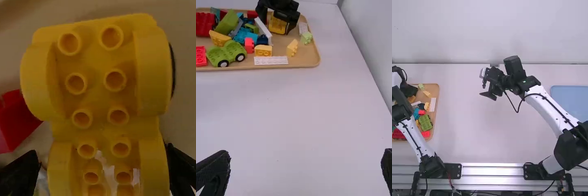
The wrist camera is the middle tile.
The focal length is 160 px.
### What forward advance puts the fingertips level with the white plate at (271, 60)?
About 0.396 m

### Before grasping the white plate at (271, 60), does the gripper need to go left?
Yep

